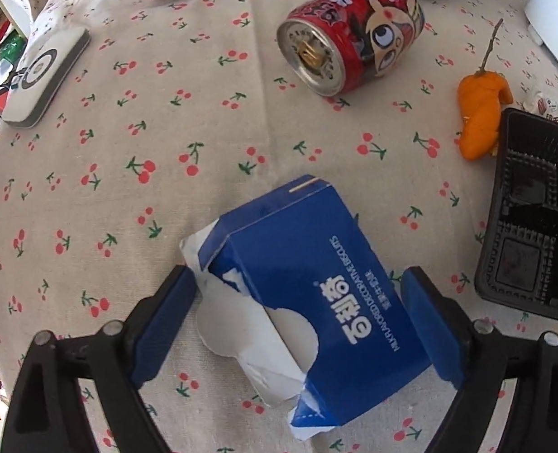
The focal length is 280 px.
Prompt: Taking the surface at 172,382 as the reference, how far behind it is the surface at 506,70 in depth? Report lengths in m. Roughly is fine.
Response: by 0.04 metres

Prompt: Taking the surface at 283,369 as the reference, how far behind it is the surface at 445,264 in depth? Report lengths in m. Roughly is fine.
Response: by 0.03 metres

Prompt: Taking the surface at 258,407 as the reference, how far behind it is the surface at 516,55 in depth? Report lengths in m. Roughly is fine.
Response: by 0.05 metres

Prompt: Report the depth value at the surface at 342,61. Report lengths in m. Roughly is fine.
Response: Maybe 0.11 metres.

